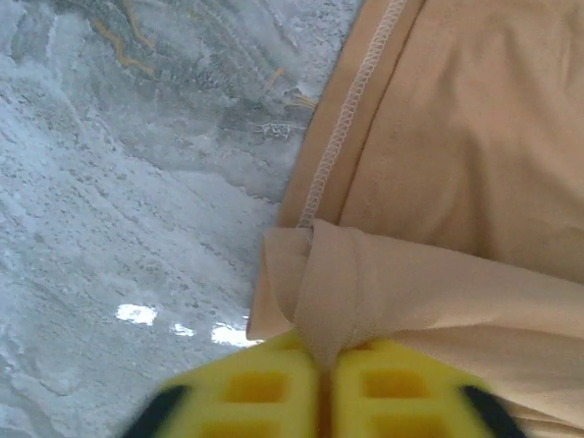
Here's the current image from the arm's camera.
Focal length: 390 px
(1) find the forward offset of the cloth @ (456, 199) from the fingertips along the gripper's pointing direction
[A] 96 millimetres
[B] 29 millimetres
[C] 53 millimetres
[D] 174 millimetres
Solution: A
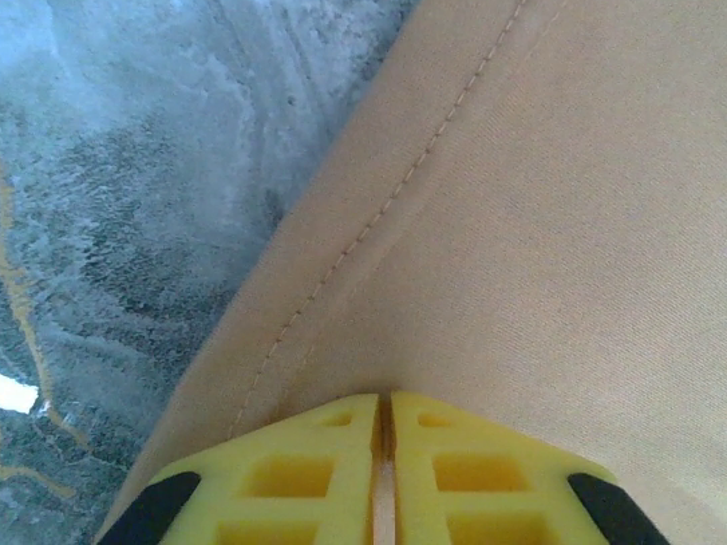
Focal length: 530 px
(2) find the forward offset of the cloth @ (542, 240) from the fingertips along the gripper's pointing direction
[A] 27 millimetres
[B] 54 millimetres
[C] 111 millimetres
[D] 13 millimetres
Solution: D
